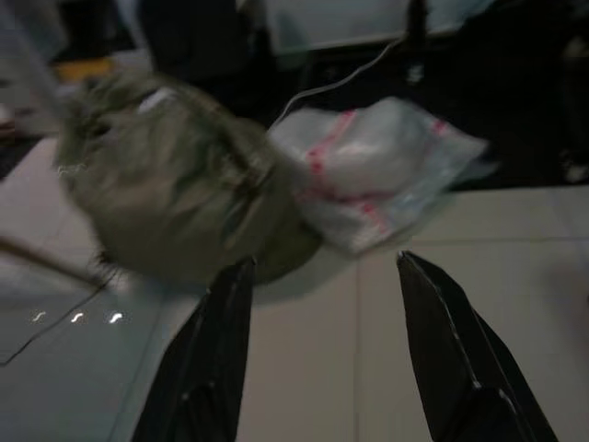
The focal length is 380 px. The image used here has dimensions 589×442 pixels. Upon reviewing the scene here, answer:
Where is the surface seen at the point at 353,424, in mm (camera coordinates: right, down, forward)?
(108, 405, 748)

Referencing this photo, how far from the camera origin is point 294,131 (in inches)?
40.93

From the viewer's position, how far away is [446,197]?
1.078 meters

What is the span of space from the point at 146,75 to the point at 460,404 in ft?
3.203

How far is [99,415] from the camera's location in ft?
2.798

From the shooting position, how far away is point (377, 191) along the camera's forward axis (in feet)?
3.177

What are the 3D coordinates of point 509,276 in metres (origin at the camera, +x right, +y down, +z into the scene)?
(0.480, 0.131, 0.865)

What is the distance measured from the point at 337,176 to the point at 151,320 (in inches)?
24.05

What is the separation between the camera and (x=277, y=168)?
2.786 feet

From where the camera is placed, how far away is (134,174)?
813 mm

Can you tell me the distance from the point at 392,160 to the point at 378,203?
0.392ft

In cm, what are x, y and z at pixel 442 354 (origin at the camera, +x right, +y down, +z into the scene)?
(3.0, 2.8, 7.8)

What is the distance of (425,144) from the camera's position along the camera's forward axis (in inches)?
40.65

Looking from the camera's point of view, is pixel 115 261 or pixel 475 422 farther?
pixel 115 261

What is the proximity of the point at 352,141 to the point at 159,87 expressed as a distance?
18.60 inches

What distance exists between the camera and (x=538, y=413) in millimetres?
64

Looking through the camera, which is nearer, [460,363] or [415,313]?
[460,363]

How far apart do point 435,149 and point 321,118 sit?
341mm

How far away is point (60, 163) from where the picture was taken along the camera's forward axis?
87.2 cm

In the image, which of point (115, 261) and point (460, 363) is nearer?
point (460, 363)

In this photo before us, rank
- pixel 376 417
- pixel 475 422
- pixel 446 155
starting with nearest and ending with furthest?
pixel 475 422 → pixel 376 417 → pixel 446 155

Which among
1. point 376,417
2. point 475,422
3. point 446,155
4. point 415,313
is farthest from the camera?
point 446,155
